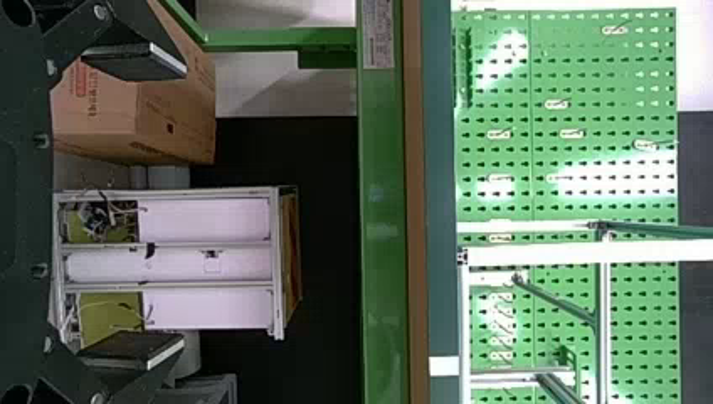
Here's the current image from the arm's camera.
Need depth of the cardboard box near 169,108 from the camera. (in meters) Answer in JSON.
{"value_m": 0.844}

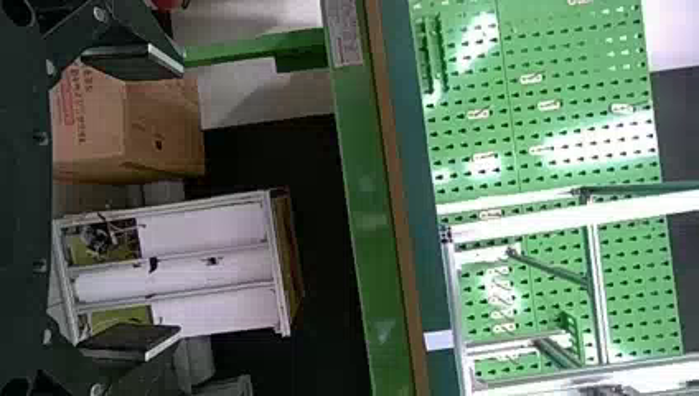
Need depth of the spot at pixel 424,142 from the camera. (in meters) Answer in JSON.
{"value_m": 0.360}

